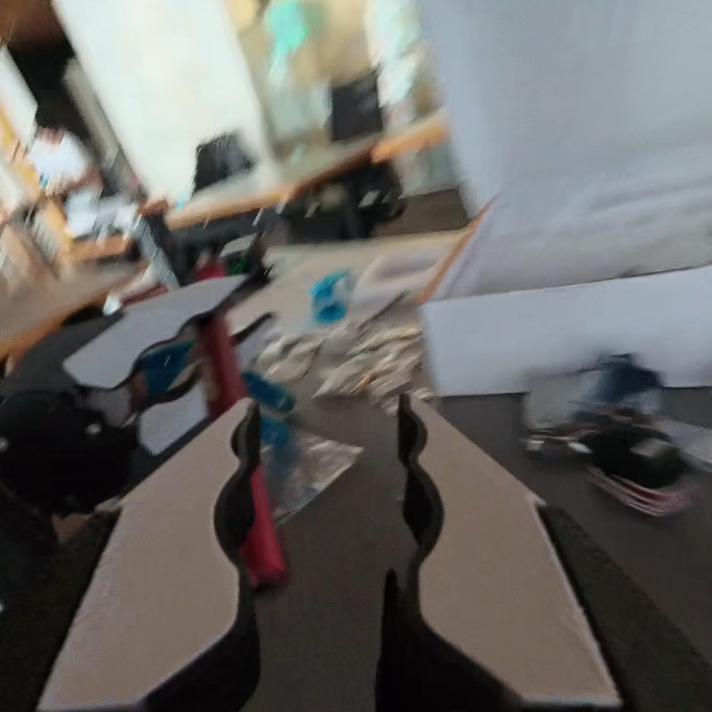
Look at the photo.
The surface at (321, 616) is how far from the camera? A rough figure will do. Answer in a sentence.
The surface at (321, 616) lies at roughly 27 centimeters from the camera.
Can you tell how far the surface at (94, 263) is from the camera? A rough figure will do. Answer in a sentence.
By my estimate, the surface at (94, 263) is 359 centimeters from the camera.
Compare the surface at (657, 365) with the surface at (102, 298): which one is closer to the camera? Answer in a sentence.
Depth-wise, of the surface at (657, 365) and the surface at (102, 298), the nearer is the surface at (657, 365).
